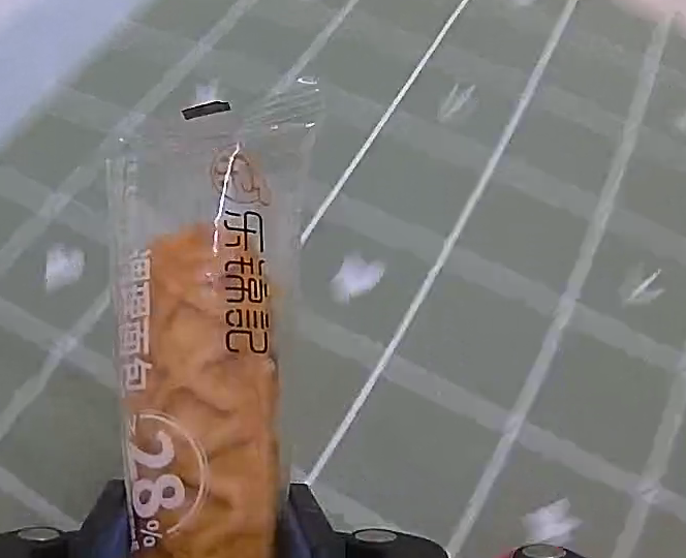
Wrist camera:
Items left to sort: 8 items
How big is the depth gap between the spot at (614, 62) and the green checked cloth @ (610, 345) in metres? Digits only.
0.083

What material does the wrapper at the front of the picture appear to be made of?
The wrapper appears to be made of clear plastic.

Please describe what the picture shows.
The picture shows a clear packet of orange-brown bread with Chinese lettering at the black gripper, above a green checked surface with white markings.

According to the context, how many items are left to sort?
There are 8 items left to sort.

